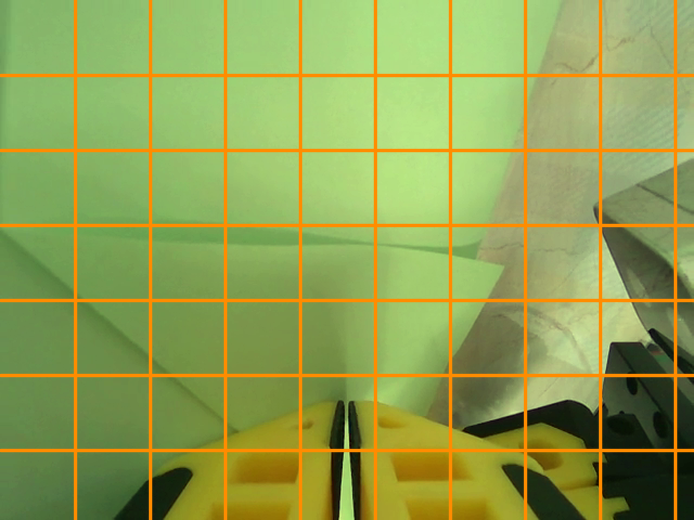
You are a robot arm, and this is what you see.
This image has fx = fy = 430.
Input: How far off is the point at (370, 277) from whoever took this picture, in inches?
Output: 3.3 inches
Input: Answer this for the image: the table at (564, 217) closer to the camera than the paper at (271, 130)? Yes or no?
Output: no
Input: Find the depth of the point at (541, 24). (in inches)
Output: 4.0 inches
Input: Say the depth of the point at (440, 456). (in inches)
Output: 2.7 inches
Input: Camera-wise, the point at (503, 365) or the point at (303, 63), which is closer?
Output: the point at (303, 63)
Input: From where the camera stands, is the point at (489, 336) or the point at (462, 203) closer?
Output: the point at (462, 203)
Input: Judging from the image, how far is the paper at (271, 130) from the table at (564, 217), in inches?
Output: 4.9 inches
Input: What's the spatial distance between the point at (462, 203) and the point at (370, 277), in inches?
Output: 1.3 inches
